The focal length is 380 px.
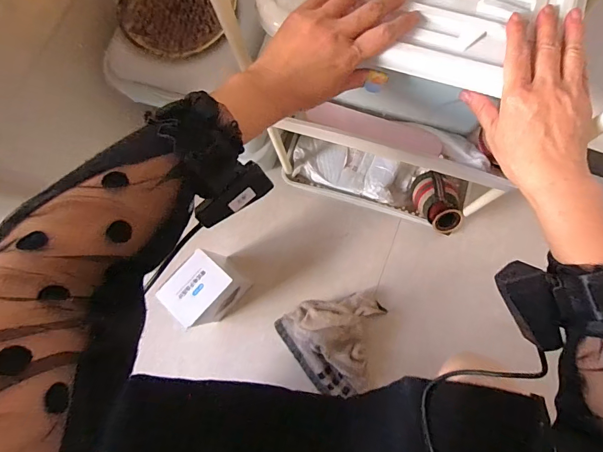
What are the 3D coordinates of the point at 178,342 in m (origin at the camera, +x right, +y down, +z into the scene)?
(-0.230, 0.220, 0.747)

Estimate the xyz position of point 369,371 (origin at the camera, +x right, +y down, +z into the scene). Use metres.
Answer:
(0.128, 0.270, 0.708)

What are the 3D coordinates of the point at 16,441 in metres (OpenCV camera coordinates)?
(-0.132, 0.100, 0.191)

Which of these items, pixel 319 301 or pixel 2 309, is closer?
pixel 2 309

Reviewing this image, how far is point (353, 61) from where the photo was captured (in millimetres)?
316

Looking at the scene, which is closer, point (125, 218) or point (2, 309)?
point (2, 309)

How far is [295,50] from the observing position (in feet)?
1.009

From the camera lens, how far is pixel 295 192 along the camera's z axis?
784mm

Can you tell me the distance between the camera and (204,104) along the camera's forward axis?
10.91 inches

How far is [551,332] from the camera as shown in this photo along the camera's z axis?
294 millimetres

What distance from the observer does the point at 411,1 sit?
0.323 meters

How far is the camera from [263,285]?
797 millimetres

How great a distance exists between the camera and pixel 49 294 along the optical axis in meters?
0.233

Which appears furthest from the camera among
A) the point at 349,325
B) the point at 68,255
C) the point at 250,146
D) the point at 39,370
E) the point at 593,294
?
the point at 349,325

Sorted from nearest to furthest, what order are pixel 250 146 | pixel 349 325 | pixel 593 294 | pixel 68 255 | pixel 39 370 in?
pixel 39 370, pixel 68 255, pixel 593 294, pixel 250 146, pixel 349 325

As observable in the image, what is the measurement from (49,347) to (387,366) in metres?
0.612

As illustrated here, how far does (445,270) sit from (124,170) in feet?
2.108

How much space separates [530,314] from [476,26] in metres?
0.251

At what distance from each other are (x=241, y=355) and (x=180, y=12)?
59.1 cm

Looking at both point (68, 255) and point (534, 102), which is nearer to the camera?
point (68, 255)

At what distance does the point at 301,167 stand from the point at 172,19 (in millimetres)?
339

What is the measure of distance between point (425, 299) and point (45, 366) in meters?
0.655

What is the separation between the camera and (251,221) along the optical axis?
787mm
